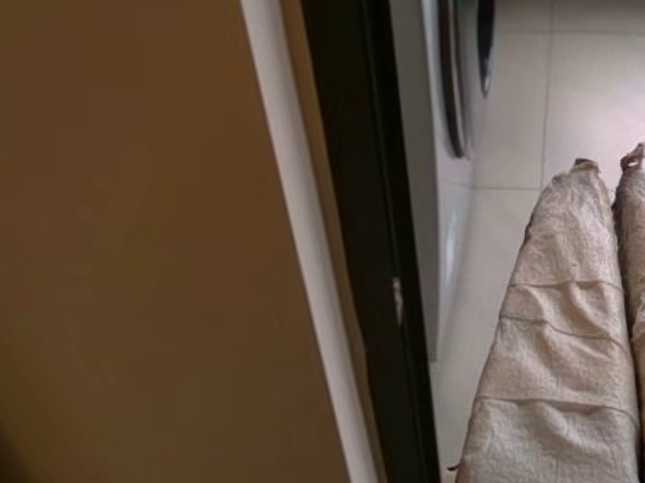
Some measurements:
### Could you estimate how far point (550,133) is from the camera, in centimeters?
170.7 centimeters

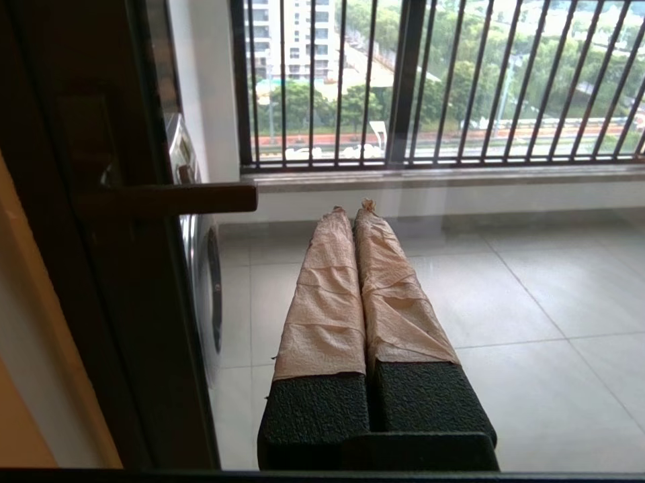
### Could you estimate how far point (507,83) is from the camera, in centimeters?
211.0 centimeters

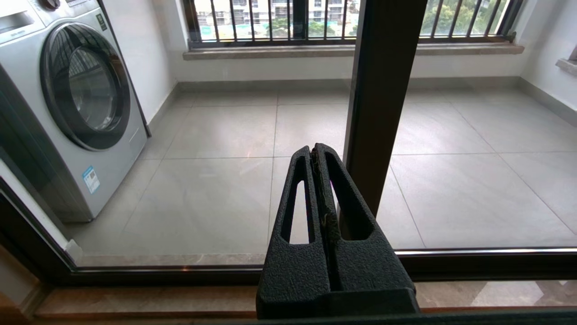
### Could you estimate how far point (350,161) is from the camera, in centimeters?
68.8 centimeters

